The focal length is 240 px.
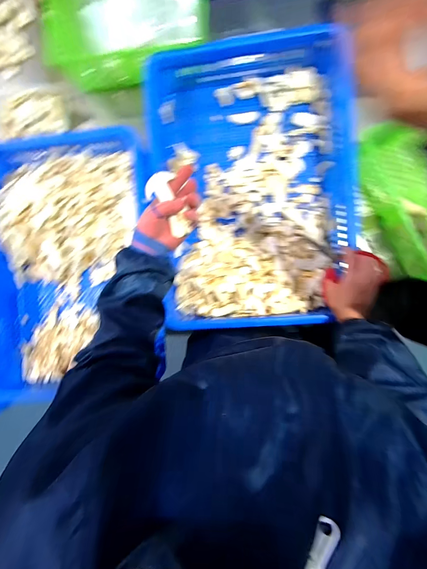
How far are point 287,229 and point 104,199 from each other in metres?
0.429

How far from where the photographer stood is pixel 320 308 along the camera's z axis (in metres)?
0.551

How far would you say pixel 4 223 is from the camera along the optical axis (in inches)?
23.02

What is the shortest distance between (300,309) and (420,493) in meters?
0.396

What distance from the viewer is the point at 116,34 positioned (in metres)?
0.552

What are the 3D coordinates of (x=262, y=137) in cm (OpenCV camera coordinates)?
(11.8, -35.6, 58.1)

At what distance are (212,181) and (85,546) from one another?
24.01 inches

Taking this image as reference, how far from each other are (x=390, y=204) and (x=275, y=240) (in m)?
0.271

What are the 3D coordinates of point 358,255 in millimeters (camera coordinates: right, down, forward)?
(264, -54, 440)

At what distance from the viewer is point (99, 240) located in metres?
0.584

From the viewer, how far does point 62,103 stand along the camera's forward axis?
590mm

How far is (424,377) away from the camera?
37.3 cm

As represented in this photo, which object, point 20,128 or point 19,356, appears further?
point 19,356

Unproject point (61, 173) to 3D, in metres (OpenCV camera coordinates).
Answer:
(-0.359, -0.262, 0.568)

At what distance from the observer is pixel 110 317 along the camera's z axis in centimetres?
35.7

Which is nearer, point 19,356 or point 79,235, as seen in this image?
point 79,235

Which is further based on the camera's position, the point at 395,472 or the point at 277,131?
the point at 277,131

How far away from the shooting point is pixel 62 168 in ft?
1.888

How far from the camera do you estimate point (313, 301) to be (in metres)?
0.549

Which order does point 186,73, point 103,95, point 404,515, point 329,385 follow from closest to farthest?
point 404,515, point 329,385, point 186,73, point 103,95

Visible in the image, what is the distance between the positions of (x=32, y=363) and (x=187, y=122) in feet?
2.400

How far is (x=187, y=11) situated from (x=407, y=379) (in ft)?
2.778

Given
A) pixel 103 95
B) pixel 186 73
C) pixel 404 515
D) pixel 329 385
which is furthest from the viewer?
pixel 103 95
